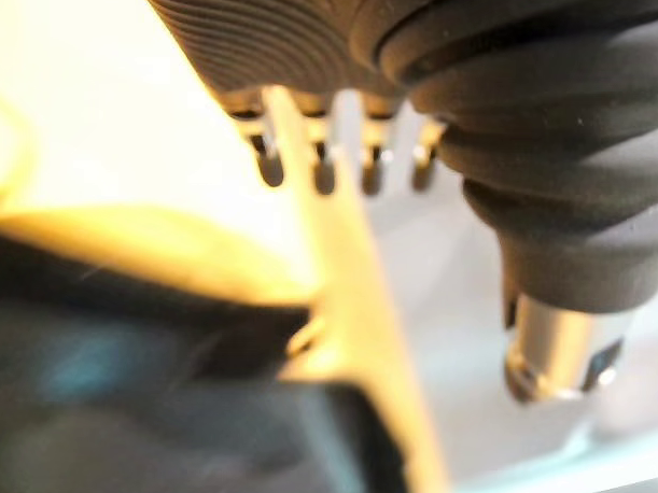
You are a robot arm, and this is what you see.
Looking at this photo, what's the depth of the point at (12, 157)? approximately 112 millimeters
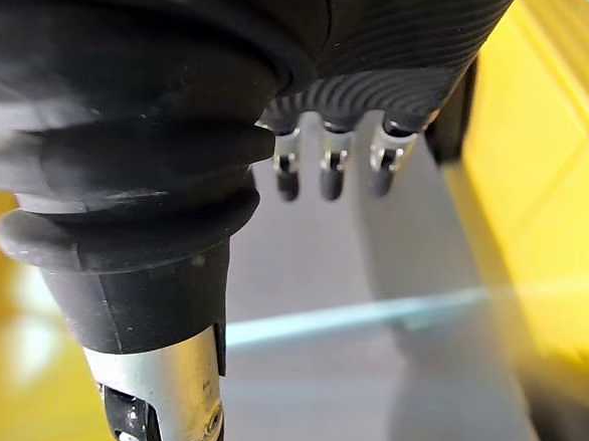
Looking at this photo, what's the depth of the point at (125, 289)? approximately 63 millimeters
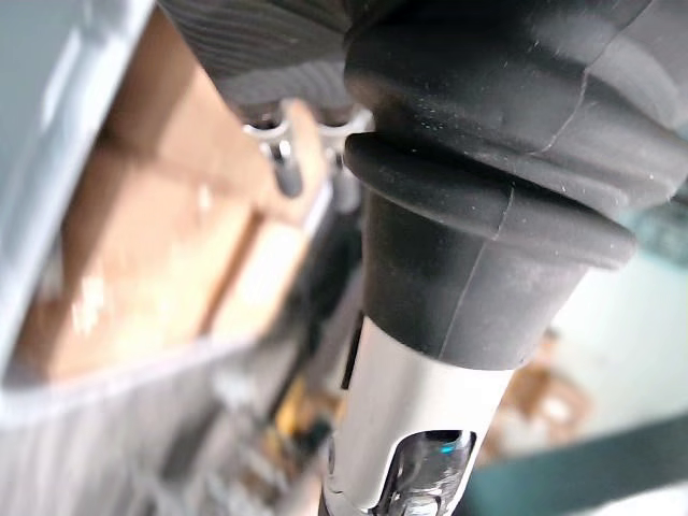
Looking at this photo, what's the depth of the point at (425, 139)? approximately 62 millimeters
